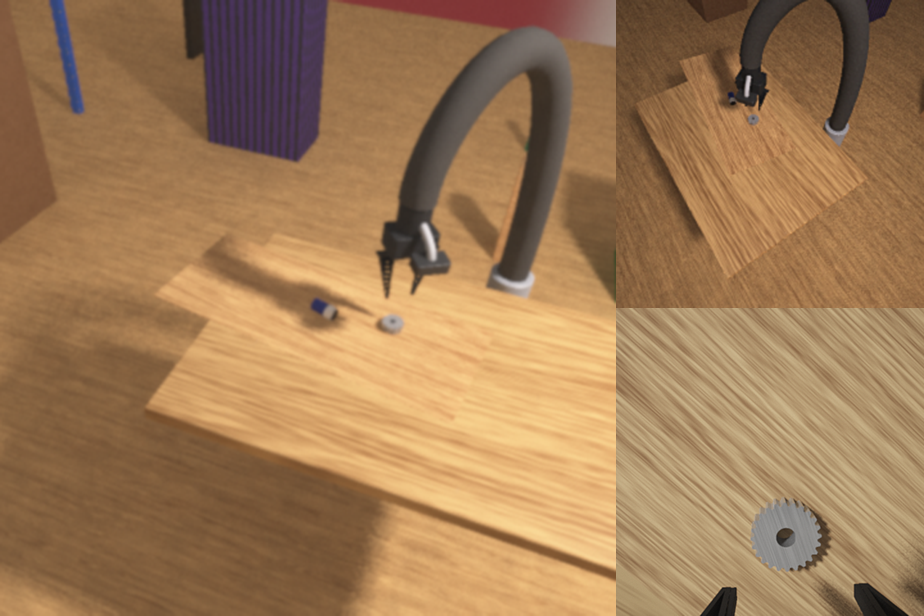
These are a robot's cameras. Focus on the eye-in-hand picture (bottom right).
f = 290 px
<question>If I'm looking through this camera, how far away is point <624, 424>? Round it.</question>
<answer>I'd say 18 cm.</answer>
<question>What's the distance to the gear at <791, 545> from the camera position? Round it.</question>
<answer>18 cm, roughly.</answer>
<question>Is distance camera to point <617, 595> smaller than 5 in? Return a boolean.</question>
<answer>false</answer>
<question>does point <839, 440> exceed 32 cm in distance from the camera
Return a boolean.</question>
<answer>false</answer>
